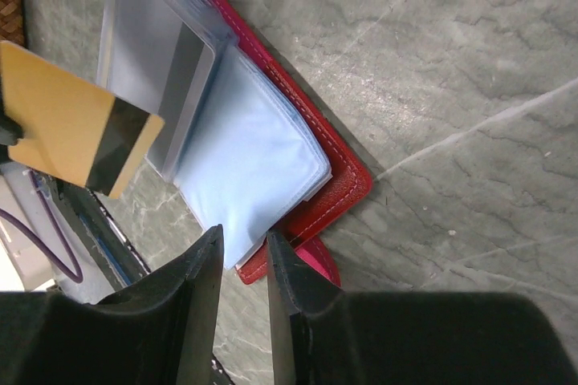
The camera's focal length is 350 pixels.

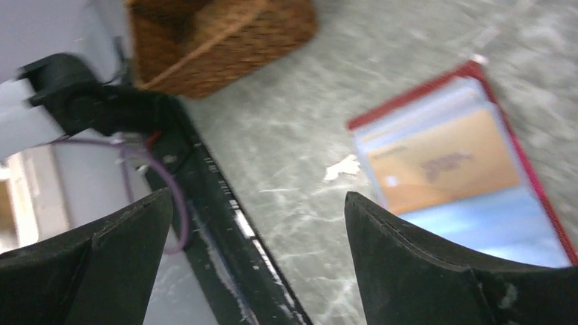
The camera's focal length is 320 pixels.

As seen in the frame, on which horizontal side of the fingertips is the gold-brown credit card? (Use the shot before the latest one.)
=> left
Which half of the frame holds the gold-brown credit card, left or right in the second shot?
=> right
